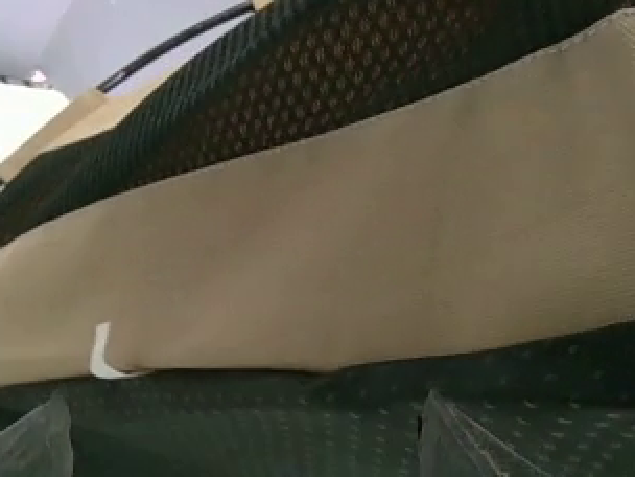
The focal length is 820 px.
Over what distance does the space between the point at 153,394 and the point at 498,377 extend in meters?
0.10

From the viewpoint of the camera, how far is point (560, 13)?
163 mm

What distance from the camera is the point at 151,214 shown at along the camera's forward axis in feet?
0.71

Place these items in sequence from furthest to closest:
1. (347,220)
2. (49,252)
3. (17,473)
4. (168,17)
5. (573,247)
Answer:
1. (168,17)
2. (49,252)
3. (347,220)
4. (573,247)
5. (17,473)

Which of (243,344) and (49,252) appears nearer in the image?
(243,344)

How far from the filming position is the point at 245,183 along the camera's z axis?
7.92 inches

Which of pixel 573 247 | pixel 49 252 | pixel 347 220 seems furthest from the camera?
pixel 49 252

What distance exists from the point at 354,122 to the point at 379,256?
31 mm

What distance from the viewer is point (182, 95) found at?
0.681 ft

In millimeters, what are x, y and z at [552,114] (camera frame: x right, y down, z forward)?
(45, -23, 161)

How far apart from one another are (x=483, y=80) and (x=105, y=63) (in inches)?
28.06

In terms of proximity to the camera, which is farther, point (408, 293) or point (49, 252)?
point (49, 252)

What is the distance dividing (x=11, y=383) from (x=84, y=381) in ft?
0.14

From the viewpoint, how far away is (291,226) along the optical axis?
193mm

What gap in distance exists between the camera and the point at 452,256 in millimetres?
169

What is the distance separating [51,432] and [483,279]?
87 mm

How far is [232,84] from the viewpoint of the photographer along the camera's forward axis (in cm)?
19.7

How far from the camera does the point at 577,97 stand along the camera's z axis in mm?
159

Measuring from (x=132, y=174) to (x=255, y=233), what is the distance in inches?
1.70

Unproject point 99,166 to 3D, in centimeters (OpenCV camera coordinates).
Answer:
(-6.1, -2.0, 22.8)

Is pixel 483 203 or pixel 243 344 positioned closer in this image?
pixel 483 203

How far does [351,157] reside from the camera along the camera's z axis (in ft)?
0.61

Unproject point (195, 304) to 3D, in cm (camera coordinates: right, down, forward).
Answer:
(-3.1, 1.7, 20.7)
